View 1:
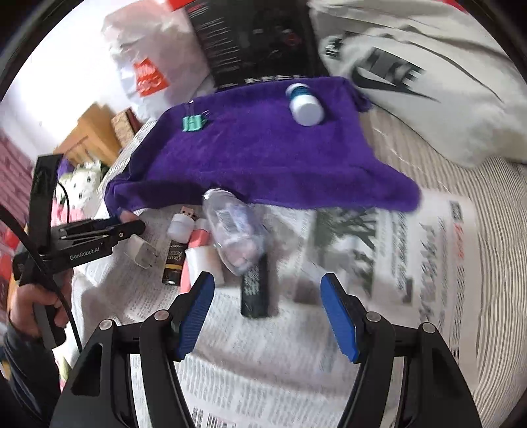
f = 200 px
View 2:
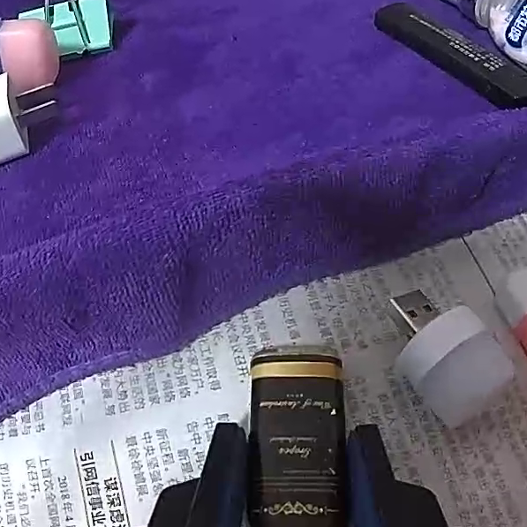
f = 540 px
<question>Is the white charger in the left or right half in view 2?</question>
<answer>right</answer>
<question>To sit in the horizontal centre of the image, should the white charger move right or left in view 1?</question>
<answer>right</answer>
